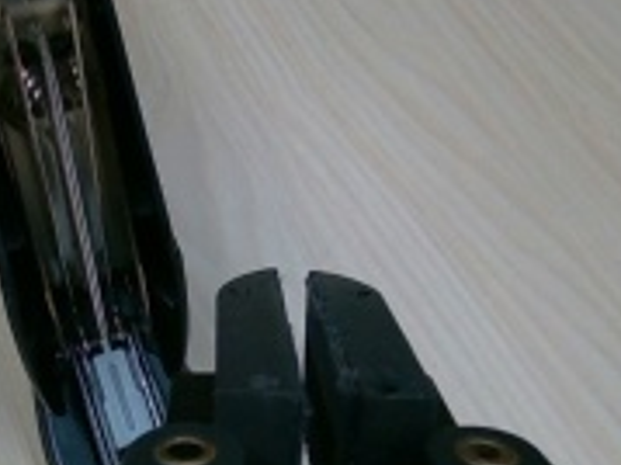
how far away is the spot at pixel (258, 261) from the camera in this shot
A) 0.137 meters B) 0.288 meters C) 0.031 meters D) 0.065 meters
B
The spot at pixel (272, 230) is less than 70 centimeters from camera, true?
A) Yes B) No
A
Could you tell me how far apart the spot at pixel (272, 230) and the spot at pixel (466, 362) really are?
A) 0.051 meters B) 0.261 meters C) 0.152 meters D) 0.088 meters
D
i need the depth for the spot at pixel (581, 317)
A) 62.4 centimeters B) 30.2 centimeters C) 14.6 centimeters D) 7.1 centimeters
B
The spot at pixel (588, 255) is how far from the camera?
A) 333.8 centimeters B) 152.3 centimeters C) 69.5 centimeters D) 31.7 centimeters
D
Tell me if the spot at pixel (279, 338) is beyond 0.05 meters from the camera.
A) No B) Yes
B
